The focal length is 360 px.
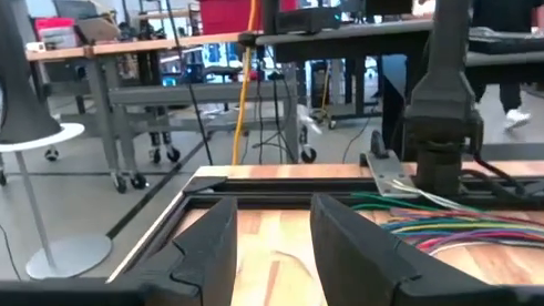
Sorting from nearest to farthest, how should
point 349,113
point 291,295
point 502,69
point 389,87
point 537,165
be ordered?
point 291,295 → point 537,165 → point 502,69 → point 389,87 → point 349,113

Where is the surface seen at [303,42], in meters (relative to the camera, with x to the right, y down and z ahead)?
(0.071, -0.256, 0.837)

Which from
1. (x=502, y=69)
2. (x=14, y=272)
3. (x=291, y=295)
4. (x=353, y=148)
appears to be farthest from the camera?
(x=353, y=148)

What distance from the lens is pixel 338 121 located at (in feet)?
11.824

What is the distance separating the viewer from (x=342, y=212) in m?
0.092

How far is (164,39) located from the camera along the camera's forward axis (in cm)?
201.7

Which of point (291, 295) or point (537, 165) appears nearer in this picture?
point (291, 295)

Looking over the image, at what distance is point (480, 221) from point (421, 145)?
0.116 meters

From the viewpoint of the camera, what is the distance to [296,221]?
19.69 inches

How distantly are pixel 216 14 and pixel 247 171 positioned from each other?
1.461 metres

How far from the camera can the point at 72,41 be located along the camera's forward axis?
92.98 inches

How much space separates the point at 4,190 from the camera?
255.1 cm

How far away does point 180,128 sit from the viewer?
92.33 inches

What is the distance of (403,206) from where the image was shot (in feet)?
1.648

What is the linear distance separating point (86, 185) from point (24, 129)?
123.2 centimetres

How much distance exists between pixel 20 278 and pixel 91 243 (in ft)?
1.105

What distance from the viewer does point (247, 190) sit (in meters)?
0.579

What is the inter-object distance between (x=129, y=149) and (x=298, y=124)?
1172 millimetres

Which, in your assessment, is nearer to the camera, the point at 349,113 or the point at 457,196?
the point at 457,196

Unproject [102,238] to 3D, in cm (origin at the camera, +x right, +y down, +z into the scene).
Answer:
(-89.0, 45.1, 181.9)

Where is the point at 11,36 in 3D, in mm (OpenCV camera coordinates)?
(-1043, -469, 1347)

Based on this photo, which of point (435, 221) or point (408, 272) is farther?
point (435, 221)

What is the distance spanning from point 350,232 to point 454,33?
46.1cm
